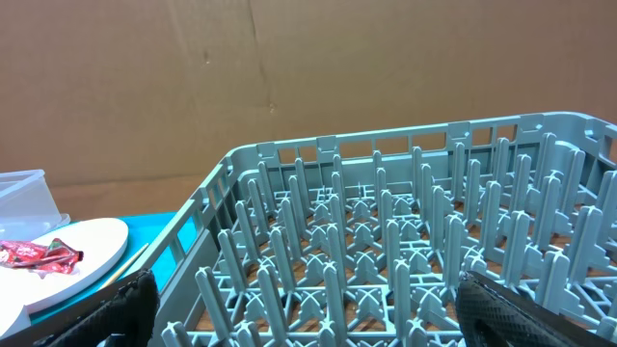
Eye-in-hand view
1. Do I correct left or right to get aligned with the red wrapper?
left
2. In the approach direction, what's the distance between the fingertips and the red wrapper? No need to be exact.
23 centimeters
